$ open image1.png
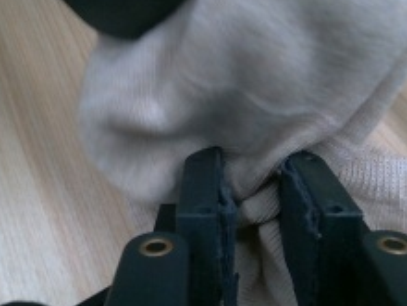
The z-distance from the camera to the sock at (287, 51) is 0.068 meters.
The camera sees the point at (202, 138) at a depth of 0.084 meters.
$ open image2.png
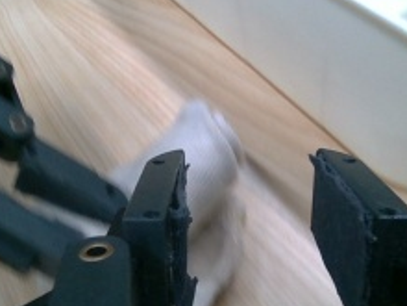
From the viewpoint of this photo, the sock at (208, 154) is 0.129 meters away.
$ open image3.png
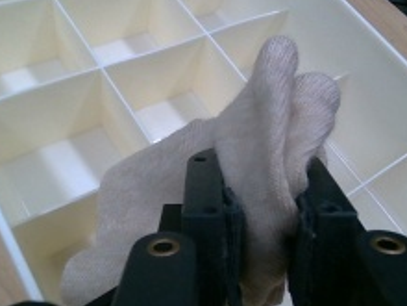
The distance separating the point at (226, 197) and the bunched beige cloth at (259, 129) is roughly 0.016 meters.
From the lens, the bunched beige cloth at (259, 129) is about 0.085 meters away.
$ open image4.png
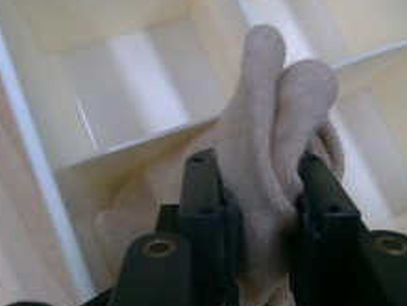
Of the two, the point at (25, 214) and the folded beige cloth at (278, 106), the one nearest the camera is the folded beige cloth at (278, 106).
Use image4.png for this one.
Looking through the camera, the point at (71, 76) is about 0.159 meters away.
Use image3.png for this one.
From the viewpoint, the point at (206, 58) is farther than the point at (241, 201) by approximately 0.147 meters.
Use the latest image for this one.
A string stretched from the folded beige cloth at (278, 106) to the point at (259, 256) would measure 0.032 meters.
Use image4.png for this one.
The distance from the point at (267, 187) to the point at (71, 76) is 0.108 meters.
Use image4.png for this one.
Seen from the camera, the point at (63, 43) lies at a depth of 0.154 meters.
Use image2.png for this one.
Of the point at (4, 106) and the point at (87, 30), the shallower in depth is the point at (4, 106).
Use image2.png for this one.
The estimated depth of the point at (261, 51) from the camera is 0.193 meters.
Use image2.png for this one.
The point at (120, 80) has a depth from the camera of 0.229 meters.
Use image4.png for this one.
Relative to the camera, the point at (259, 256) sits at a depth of 0.083 meters.
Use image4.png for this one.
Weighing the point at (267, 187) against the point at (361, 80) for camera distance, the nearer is the point at (267, 187).
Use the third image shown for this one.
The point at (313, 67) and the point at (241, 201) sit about 0.187 meters from each other.
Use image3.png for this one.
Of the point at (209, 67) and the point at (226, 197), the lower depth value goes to the point at (226, 197).
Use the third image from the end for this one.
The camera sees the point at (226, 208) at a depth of 0.160 meters.
